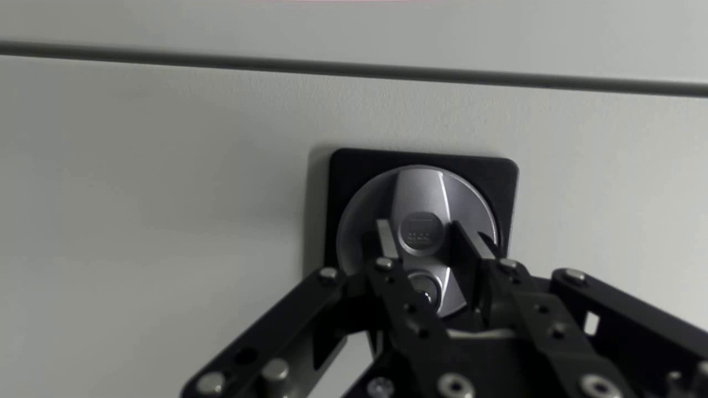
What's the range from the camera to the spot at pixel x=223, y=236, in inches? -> 7.2 in
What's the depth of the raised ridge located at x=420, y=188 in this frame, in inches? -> 6.6 in
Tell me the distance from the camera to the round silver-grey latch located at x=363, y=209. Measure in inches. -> 6.9 in
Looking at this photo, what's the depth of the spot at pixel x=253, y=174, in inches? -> 7.1 in
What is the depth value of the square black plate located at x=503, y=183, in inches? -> 6.8 in
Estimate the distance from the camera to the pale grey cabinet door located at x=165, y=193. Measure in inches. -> 7.2 in
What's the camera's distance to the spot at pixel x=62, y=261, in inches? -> 7.4 in
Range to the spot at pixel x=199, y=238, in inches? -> 7.2 in
